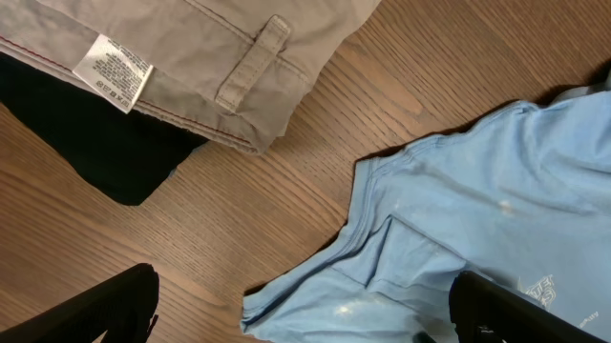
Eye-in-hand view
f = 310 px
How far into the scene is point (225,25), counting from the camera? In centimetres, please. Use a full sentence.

The camera sees point (225,25) at a depth of 14.8 cm.

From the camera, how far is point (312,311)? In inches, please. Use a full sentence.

Looking through the camera, point (312,311) is about 13.2 in away.

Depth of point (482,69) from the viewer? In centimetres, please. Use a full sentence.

The camera sees point (482,69) at a depth of 28.1 cm.

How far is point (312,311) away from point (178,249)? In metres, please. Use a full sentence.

From point (312,311) to point (178,249) it is 0.156 m.

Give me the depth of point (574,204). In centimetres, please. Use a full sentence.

Along the camera's viewing axis, point (574,204) is 32.1 cm out.

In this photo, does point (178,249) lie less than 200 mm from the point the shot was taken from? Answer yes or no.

No

